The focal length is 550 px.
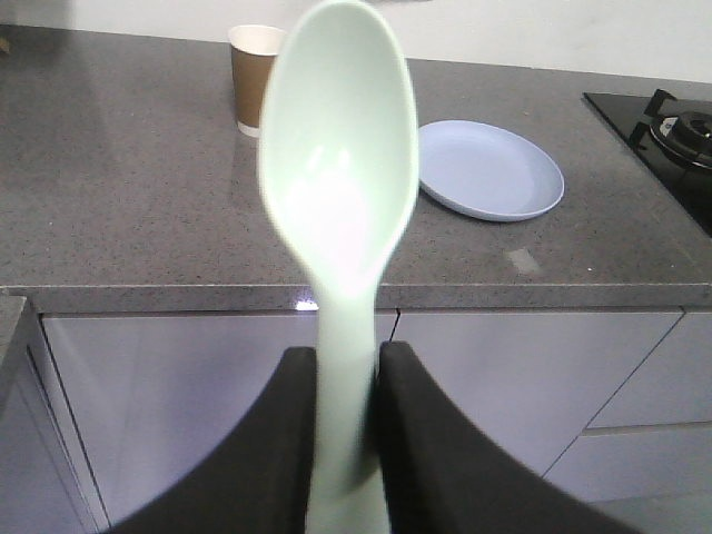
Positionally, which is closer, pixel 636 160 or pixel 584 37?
pixel 636 160

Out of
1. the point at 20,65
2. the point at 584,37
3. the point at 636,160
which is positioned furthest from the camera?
the point at 584,37

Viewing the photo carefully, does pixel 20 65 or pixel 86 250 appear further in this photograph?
pixel 20 65

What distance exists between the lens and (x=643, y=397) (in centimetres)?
90.0

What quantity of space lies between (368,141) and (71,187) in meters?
0.61

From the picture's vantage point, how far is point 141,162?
70.1cm

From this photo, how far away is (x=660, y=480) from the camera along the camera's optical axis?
1.17 meters

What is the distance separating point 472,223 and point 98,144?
49.8 centimetres

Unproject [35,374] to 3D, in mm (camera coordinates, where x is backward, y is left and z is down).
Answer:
(-629, 352, 146)

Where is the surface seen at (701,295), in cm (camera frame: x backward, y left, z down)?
(-70.6, -45.8, 6.3)

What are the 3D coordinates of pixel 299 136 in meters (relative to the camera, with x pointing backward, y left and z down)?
(-0.140, 0.011, -0.028)

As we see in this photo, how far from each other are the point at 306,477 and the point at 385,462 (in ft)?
0.07

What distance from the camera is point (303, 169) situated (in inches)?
5.49

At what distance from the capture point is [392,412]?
3.79 inches

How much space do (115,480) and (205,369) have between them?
308mm

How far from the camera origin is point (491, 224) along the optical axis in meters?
0.72

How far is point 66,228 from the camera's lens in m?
0.60

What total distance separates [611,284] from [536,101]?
1.492 ft

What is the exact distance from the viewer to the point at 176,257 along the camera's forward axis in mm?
593

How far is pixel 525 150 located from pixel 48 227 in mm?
644

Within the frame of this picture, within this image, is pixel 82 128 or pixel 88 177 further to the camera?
pixel 82 128

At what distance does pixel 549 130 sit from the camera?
36.45 inches

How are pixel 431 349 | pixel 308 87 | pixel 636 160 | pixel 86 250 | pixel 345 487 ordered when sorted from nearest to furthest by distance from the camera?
pixel 345 487, pixel 308 87, pixel 86 250, pixel 431 349, pixel 636 160
